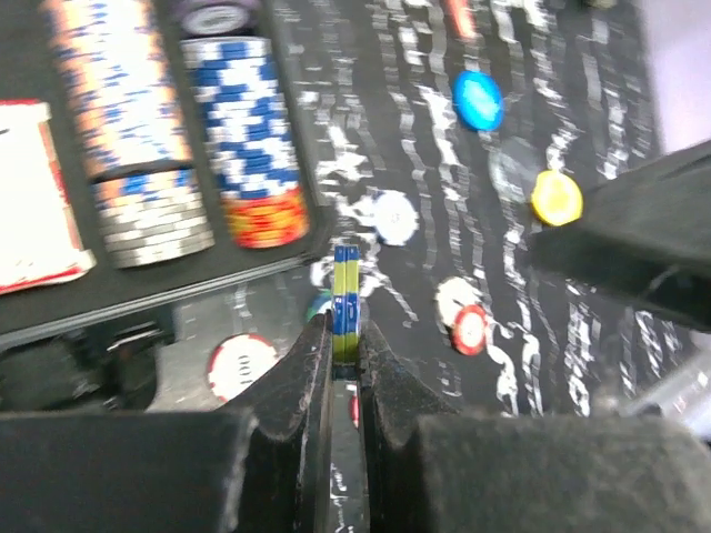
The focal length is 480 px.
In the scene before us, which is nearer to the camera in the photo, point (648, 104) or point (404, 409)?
point (404, 409)

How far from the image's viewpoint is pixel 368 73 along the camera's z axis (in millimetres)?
344

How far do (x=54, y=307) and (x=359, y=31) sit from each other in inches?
10.68

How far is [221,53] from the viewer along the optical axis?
0.703 feet

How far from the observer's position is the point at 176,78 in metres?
0.210

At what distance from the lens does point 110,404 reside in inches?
8.39

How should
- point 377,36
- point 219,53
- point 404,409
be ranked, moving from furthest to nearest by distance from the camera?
point 377,36 → point 219,53 → point 404,409

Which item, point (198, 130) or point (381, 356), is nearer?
point (381, 356)

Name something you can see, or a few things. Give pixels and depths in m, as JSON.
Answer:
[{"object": "black case", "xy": [22, 334], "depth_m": 0.172}]

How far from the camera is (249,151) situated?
218 mm

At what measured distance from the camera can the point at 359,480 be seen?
1.028ft

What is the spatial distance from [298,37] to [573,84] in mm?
327

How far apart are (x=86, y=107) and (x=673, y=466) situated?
21.0 centimetres

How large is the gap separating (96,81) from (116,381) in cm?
12.6

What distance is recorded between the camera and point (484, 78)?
411 mm

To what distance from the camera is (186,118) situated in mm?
212

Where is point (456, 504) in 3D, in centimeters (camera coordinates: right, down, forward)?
(0.6, 1.5, 3.0)

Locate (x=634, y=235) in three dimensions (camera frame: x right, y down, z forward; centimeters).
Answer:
(7.1, -0.8, 12.2)
